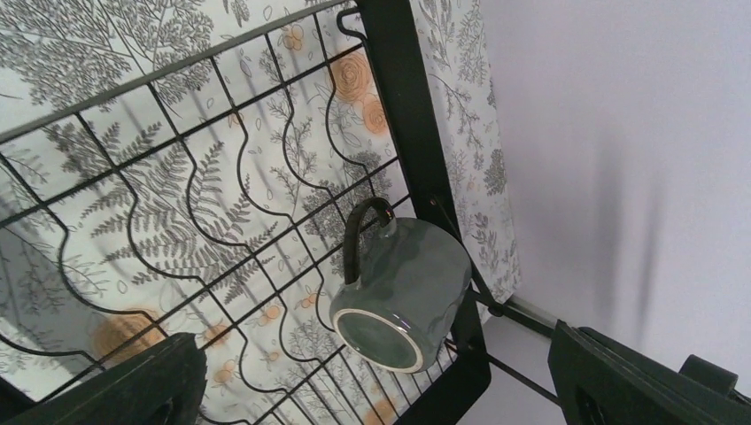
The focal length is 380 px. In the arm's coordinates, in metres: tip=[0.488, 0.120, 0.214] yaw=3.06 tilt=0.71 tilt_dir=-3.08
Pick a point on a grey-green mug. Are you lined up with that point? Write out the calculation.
Grey-green mug: pixel (403, 297)
Going straight down, the gripper lands at: (185, 190)
Offset right in the image: about 0.099 m
Offset up in the image: about -0.073 m
Image right, in the arm's axes = (cos(yaw), sin(yaw)) = (cos(3.06), sin(3.06)) = (-0.997, 0.082)
Image up, in the arm's axes = (-sin(yaw), cos(yaw)) = (-0.082, -0.997)
Move = offset right * image right + offset up * image up = 0.099 * (-0.997, 0.082) + (-0.073) * (-0.082, -0.997) = (-0.093, 0.081) m
Target = tip + move = (0.488, 0.120) + (-0.093, 0.081) = (0.395, 0.201) m
Length of the move = sqrt((-0.093)^2 + 0.081^2) = 0.123 m
Lined up (within 0.02 m)? 0.123 >= 0.02, so no
